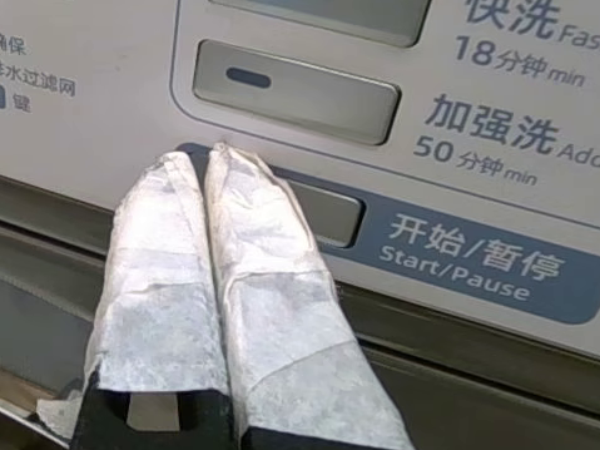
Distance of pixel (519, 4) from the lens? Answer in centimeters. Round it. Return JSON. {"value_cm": 10}
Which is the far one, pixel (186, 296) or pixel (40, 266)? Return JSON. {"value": "pixel (40, 266)"}
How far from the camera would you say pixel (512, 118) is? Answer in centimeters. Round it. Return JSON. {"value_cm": 11}
